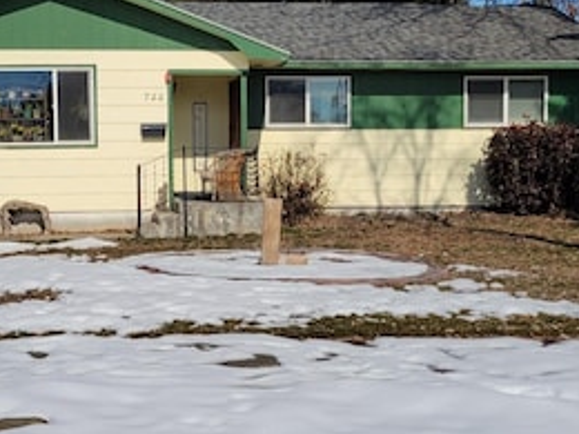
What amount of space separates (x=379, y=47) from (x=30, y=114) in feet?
21.8

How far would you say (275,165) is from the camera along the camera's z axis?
1671 cm

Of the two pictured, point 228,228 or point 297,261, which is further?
point 228,228

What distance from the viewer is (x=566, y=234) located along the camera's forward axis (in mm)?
14366

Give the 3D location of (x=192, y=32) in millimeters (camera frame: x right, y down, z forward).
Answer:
(-1568, -2982, 15068)

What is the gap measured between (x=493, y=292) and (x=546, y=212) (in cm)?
882

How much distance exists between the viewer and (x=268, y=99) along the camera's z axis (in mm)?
16923

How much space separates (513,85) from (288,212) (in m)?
5.28

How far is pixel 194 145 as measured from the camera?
17.0 meters

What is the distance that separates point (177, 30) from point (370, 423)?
38.4 feet

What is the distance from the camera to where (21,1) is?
14484 millimetres

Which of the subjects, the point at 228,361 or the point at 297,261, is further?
the point at 297,261

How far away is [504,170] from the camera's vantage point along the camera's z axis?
17.1 meters

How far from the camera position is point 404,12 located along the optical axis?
65.5ft

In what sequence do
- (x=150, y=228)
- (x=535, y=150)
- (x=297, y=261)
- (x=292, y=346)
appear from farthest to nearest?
(x=535, y=150) → (x=150, y=228) → (x=297, y=261) → (x=292, y=346)

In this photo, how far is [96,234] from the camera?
1448 centimetres

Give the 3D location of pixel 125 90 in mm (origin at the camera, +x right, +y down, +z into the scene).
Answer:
(-2625, -2035, 14888)

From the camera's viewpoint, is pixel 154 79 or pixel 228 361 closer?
pixel 228 361

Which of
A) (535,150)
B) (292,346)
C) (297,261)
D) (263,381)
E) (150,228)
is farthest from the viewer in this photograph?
(535,150)

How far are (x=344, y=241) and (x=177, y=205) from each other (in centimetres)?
283

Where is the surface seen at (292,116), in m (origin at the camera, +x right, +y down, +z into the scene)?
(0.05, -1.81, 17.07)

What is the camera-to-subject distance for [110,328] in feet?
22.3

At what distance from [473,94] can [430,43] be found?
1.27 metres
